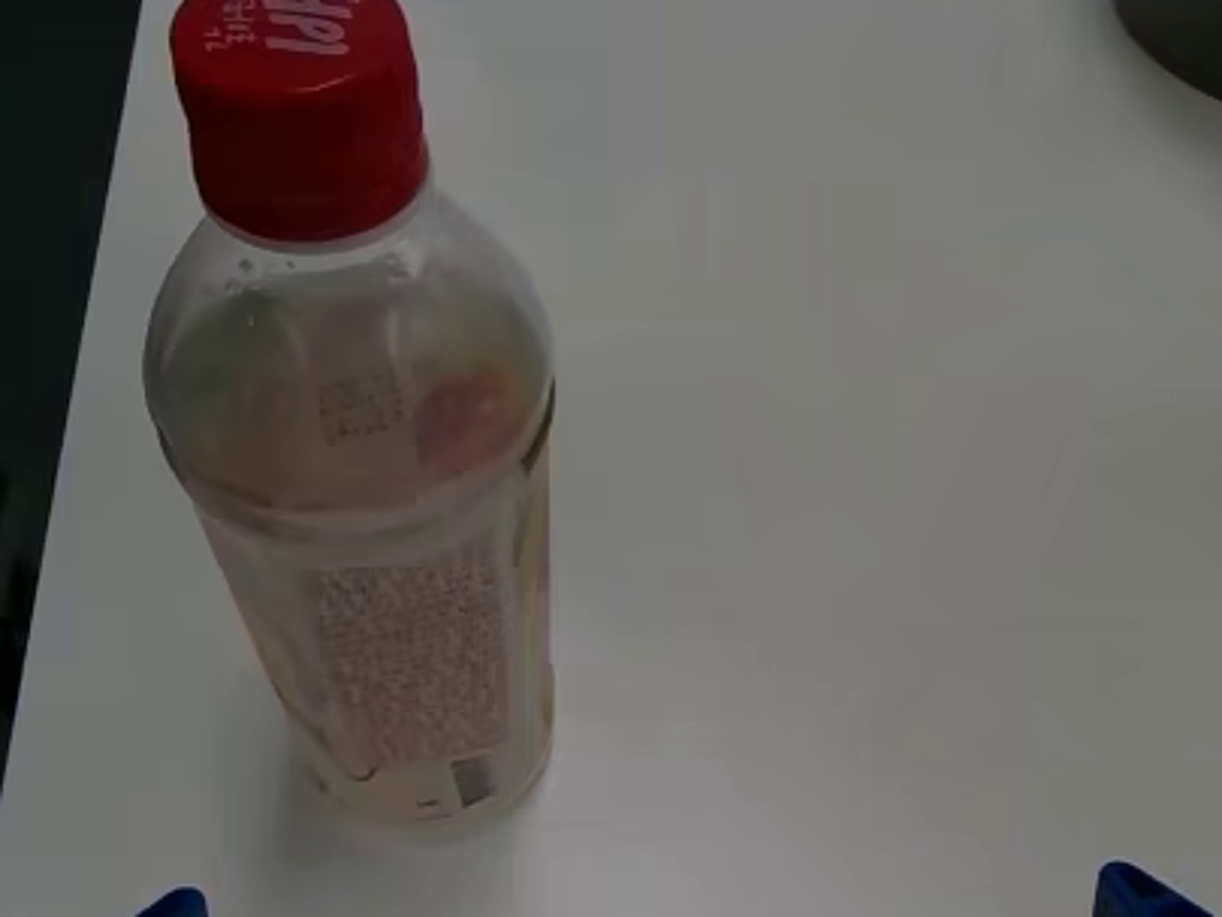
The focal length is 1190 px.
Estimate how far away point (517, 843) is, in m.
0.296
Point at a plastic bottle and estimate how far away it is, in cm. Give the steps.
Location: (363, 417)
Opposite edges: (149, 396), (550, 396)
Span in the image = 550 − 149 = 401 px
Actual span ≈ 6.2 cm
Depth = focal length × actual span ÷ span in the image = 1190 × 6.2 ÷ 401 = 18.4 cm
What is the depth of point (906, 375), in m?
0.398
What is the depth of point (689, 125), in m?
0.457
